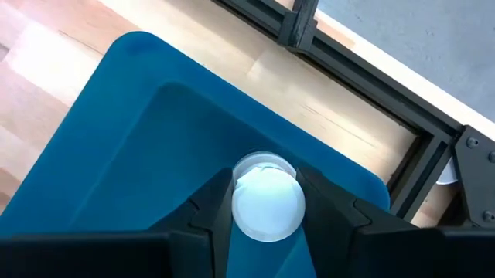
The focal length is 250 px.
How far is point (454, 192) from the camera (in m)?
0.208
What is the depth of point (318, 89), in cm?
21.1
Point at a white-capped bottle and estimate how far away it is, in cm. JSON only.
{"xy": [266, 202], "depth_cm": 9.1}
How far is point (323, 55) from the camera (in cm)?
19.3
